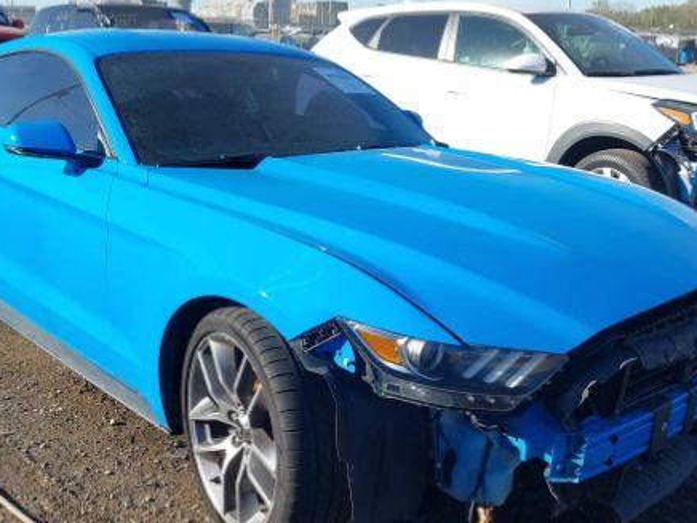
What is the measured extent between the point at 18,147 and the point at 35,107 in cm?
64

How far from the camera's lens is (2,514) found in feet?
9.57

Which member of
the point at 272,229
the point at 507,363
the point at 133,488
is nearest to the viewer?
the point at 507,363

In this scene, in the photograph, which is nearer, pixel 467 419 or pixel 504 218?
pixel 467 419

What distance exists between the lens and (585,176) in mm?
3575

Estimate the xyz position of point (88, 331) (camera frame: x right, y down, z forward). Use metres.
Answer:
(-1.02, 0.28, 3.30)

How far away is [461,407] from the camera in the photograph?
219 cm

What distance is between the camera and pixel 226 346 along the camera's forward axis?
264 cm

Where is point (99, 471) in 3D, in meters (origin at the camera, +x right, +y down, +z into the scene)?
(-0.95, 0.80, 3.21)

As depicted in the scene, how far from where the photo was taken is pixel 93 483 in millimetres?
3124

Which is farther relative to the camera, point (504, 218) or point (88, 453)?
point (88, 453)

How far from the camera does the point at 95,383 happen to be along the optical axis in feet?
10.8

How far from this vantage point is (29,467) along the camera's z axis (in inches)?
127

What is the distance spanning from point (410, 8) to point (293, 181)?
5.26 meters

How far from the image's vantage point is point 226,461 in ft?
9.04

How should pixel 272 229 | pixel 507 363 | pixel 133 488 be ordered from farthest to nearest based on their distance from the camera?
pixel 133 488 → pixel 272 229 → pixel 507 363

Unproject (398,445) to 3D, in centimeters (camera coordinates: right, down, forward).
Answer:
(14, 51, 232)

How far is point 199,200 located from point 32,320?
132cm

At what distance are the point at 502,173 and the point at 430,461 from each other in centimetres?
149

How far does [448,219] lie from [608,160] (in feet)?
13.0

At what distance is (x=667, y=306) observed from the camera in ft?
8.22

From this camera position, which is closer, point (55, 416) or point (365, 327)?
point (365, 327)

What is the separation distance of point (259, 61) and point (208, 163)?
3.13 ft
